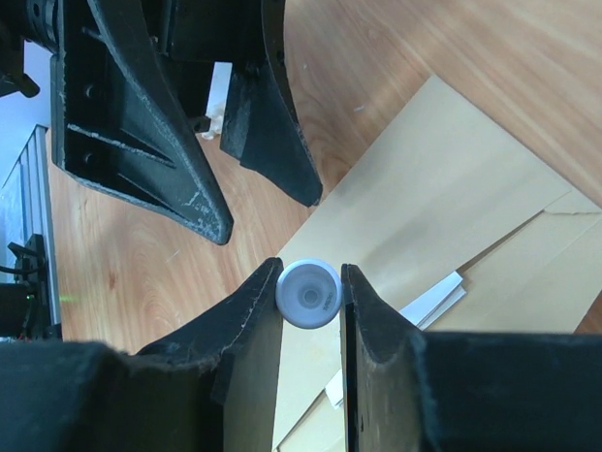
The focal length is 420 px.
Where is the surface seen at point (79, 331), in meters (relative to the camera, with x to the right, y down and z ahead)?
(-0.228, 0.109, 0.447)

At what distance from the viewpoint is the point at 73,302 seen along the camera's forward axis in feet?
1.544

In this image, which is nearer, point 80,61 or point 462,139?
point 80,61

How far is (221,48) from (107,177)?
8.9 centimetres

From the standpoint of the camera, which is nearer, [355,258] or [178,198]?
[178,198]

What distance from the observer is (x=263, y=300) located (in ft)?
0.351

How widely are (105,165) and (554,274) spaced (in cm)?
19.8

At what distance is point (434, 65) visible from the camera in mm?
218

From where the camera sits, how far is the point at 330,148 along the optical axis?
257 mm

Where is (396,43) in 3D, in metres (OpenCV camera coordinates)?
(0.056, -0.107, 0.237)

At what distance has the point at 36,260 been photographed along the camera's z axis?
1.777 ft

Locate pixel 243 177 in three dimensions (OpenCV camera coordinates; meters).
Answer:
(-0.041, -0.035, 0.310)

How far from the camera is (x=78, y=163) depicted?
0.184 m

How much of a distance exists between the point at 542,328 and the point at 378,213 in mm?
96

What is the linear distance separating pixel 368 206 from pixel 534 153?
8.7 centimetres

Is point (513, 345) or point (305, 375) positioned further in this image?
point (305, 375)

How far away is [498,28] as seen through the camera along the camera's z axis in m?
0.196

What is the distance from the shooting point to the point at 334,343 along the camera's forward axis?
0.744ft

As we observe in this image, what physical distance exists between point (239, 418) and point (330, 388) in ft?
0.513

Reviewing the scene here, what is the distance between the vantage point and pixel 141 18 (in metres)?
0.159

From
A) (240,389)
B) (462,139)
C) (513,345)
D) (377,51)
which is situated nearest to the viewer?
(513,345)

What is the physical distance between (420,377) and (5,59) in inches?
11.03

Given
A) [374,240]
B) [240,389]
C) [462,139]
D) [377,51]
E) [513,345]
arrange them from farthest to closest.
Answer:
[377,51], [374,240], [462,139], [240,389], [513,345]
